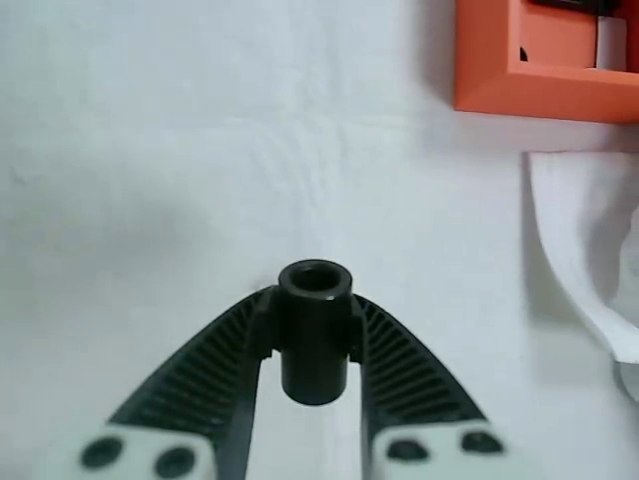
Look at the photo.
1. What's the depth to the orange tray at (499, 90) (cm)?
20.7 centimetres
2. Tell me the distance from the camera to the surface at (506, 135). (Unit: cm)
23.7 centimetres
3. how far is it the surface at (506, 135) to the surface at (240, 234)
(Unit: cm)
14.7 centimetres
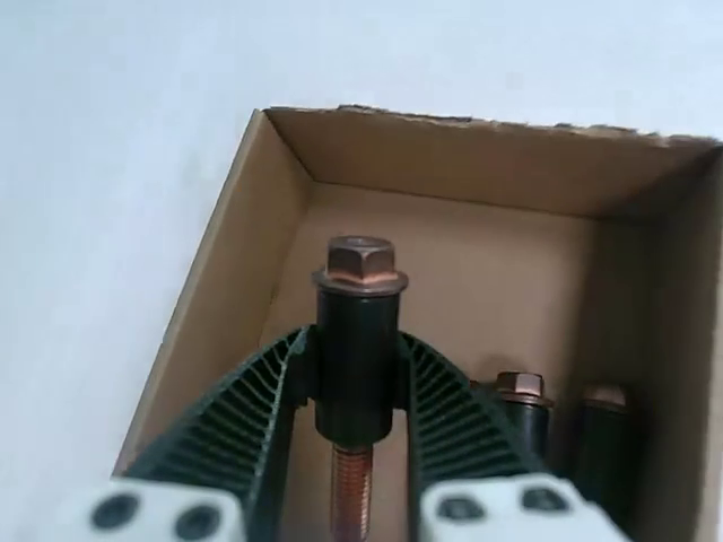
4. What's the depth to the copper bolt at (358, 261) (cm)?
11.9 centimetres
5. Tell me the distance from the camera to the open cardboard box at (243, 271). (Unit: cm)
19.5 centimetres
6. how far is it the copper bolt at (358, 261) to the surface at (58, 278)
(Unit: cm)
20.7 centimetres
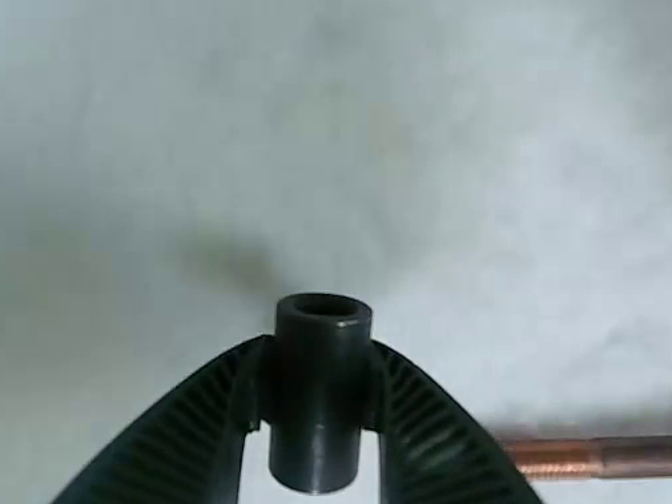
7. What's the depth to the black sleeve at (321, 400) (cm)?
11.9 centimetres
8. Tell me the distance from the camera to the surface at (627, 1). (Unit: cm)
13.2 centimetres
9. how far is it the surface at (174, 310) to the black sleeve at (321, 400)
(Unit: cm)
4.3 centimetres
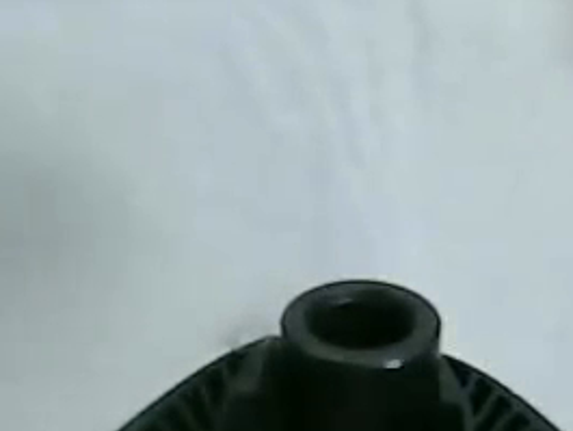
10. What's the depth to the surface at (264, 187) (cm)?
21.8 centimetres
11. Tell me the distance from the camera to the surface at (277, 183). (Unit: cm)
21.8 centimetres
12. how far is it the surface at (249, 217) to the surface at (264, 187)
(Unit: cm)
0.8 centimetres
